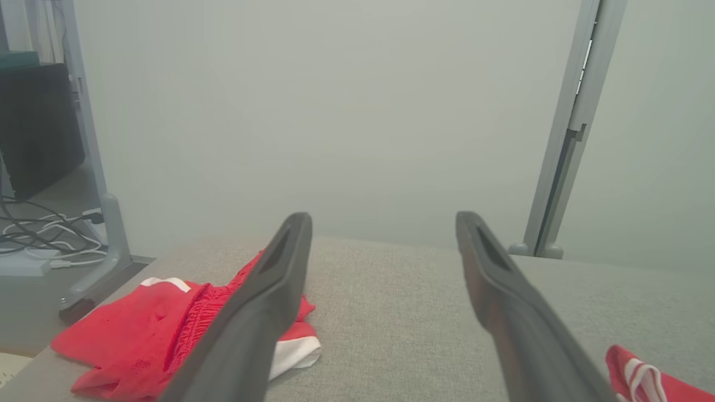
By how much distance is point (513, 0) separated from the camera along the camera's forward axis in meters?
0.579

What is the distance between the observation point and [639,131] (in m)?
0.613

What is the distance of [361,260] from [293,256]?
13.41 inches

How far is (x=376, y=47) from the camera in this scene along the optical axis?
0.643 metres

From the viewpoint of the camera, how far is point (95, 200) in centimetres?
137.3

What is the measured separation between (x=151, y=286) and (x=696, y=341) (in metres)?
0.487

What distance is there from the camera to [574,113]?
630 mm

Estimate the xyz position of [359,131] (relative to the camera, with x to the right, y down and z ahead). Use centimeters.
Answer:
(0.7, -13.4, 70.3)

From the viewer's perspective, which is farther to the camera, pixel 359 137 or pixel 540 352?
pixel 359 137

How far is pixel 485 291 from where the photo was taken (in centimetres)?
7.8

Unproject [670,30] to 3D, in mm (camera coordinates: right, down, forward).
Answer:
(527, -289, 548)

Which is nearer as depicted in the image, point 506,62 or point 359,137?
point 506,62

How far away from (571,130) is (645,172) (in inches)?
6.54

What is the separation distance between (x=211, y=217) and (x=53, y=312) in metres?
0.418

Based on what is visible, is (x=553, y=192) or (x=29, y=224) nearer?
(x=553, y=192)

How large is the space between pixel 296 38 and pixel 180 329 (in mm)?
557

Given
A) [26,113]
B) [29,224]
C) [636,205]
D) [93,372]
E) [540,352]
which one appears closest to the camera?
[540,352]

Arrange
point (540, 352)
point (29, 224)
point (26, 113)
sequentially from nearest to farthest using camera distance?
1. point (540, 352)
2. point (29, 224)
3. point (26, 113)

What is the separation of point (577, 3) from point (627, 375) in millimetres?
597

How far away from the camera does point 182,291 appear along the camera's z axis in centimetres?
30.3

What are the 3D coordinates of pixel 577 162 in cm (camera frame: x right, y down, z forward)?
(42.0, -7.3, 65.5)

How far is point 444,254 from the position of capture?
17.22 inches

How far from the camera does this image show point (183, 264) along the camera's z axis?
416 mm
